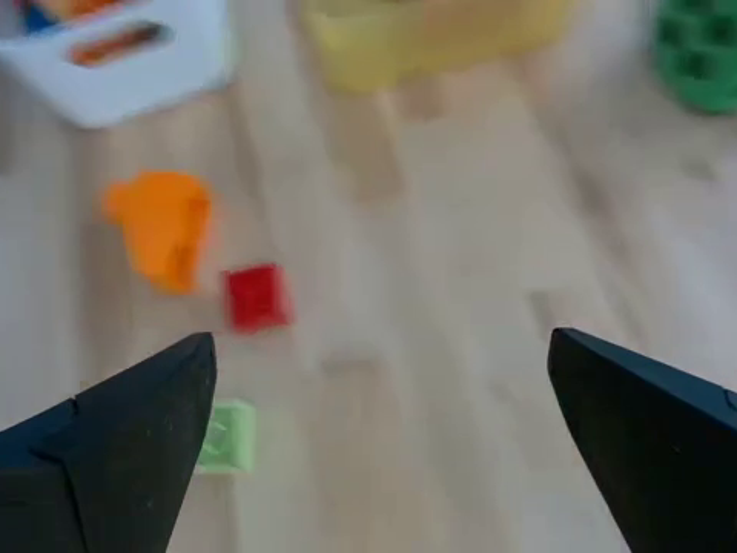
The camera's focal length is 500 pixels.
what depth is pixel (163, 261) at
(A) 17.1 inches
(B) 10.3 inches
(B) 10.3 inches
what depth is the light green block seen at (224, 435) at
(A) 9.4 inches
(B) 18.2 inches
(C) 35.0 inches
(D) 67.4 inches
(A) 9.4 inches
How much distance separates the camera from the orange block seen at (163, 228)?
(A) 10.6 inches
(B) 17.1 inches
(A) 10.6 inches
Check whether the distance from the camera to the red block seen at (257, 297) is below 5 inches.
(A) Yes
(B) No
(B) No
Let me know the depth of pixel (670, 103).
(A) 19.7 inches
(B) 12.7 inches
(B) 12.7 inches
